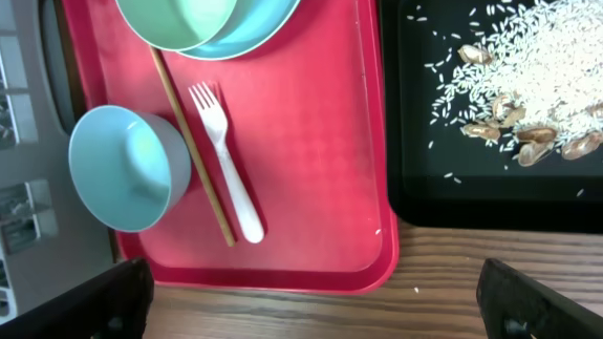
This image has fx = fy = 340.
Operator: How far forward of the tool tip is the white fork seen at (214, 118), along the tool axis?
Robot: That'd be 23.1 cm.
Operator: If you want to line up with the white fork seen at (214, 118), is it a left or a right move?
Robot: Looks like left.
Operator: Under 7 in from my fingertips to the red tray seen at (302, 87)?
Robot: no
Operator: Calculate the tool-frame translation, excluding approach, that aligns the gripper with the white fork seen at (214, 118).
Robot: The in-plane displacement from the gripper axis to the white fork seen at (214, 118) amounts to 9.6 cm left and 3.5 cm down.
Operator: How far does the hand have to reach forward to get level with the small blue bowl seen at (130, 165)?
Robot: Roughly 24.8 cm ahead of the tips.
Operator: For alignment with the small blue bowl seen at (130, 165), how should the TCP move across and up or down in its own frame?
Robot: It's 19.8 cm left and 9.4 cm down in the gripper's frame.
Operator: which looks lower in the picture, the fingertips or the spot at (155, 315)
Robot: In the picture, the spot at (155, 315) appears lower than the fingertips.
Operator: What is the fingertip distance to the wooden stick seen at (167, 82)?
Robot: 29.1 cm in a straight line.
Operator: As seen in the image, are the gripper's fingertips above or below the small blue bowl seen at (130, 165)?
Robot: The gripper's fingertips appear below the small blue bowl seen at (130, 165) in the image.
